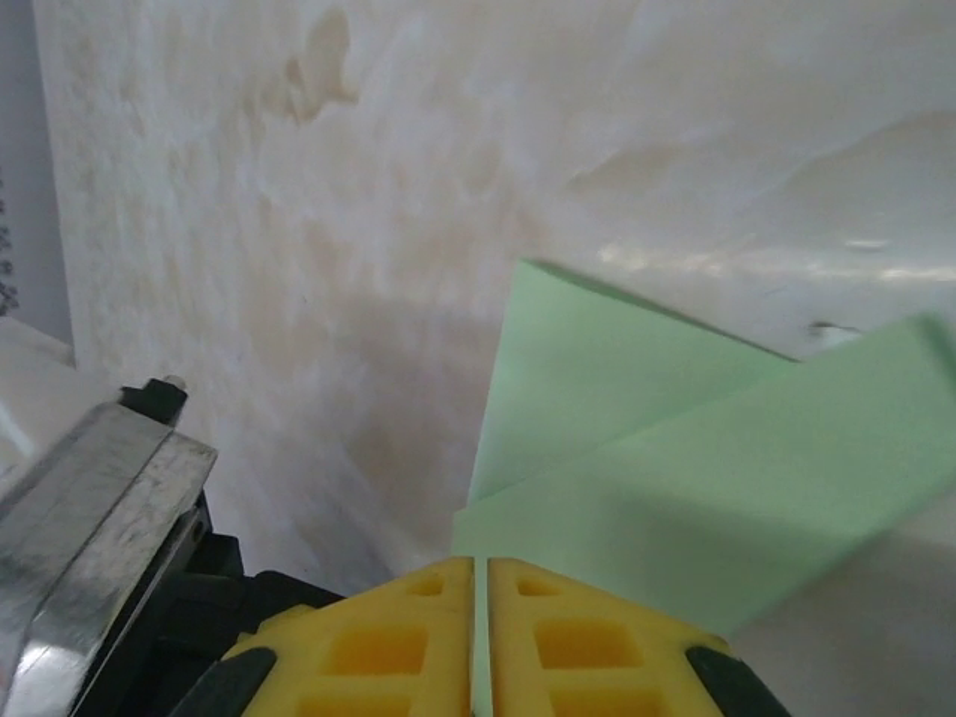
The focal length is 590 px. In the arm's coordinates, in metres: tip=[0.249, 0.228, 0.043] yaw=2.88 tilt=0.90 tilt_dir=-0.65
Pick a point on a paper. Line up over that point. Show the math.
Paper: at (595, 365)
Spot straight below the gripper: (607, 529)
Gap right in the picture ≈ -0.003 m
Gap up in the picture ≈ 0.031 m
Picture right, in the arm's axes = (cos(yaw), sin(yaw)) = (cos(2.88), sin(2.88)) = (-0.966, 0.259)
Picture up, in the arm's axes = (-sin(yaw), cos(yaw)) = (-0.259, -0.966)
Move = gap right · picture right + gap up · picture up = -0.003 · (-0.966, 0.259) + 0.031 · (-0.259, -0.966) = (-0.005, -0.031) m
Target = tip + move = (0.249, 0.228) + (-0.005, -0.031) = (0.244, 0.197) m
Distance to move = √((-0.005)² + (-0.031)²) = 0.031 m
Lined up before moving (within 0.02 m)? 0.031 ≥ 0.02, so no
